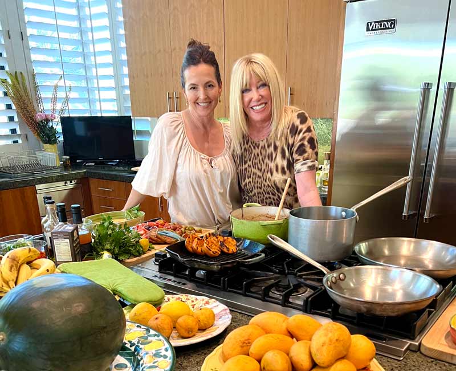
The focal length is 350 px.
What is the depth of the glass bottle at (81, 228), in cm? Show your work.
Opposite edges: (75, 204), (88, 254)
Actual size ≈ 19.2 cm
Size in pixels = √((88 - 75)² + (254 - 204)²) = 52 px
Depth = focal length · actual size / size in pixels = 350 · 19.2 / 52 = 129.2 cm
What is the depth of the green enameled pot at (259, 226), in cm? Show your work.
Opposite edges: (229, 218), (287, 228)
Actual size ≈ 21.2 cm
Size in pixels = √((287 - 229)² + (228 - 218)²) = 59 px
Depth = focal length · actual size / size in pixels = 350 · 21.2 / 59 = 125.8 cm
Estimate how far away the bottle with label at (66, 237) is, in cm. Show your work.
Opposite edges: (59, 203), (68, 262)
Actual size ≈ 19.7 cm
Size in pixels = √((68 - 59)² + (262 - 203)²) = 60 px
Depth = focal length · actual size / size in pixels = 350 · 19.7 / 60 = 114.9 cm
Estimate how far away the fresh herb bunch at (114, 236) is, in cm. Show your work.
Opposite edges: (92, 237), (141, 237)
Actual size ≈ 18.1 cm
Size in pixels = 141 - 92 = 49 px
Depth = focal length · actual size / size in pixels = 350 · 18.1 / 49 = 129.3 cm
